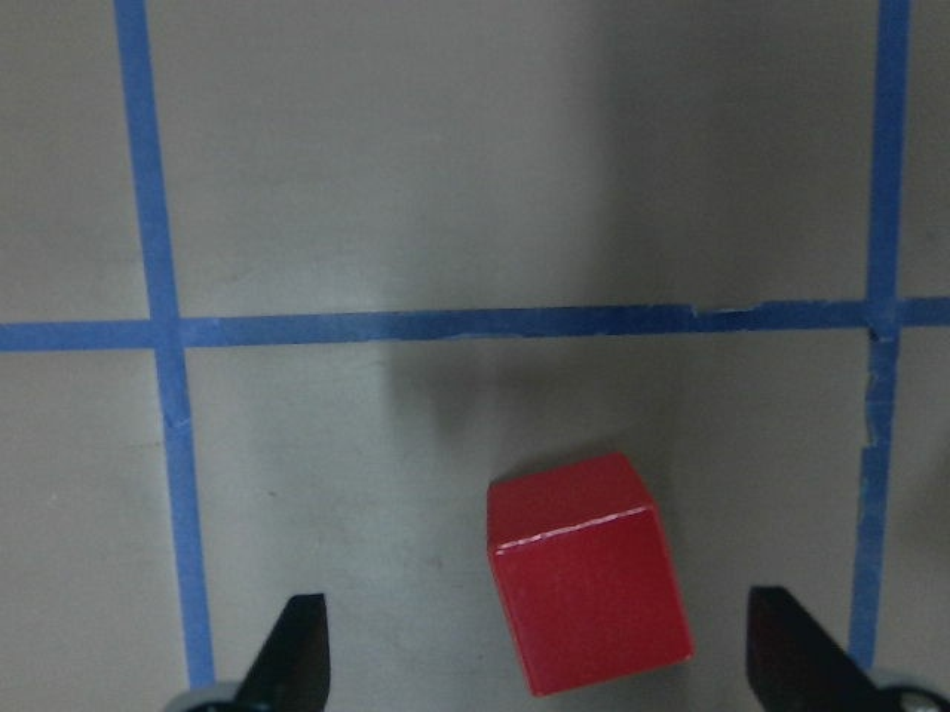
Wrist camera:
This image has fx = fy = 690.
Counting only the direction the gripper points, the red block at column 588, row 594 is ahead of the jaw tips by 3 cm.
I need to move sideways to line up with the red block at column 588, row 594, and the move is 2 cm to the right.
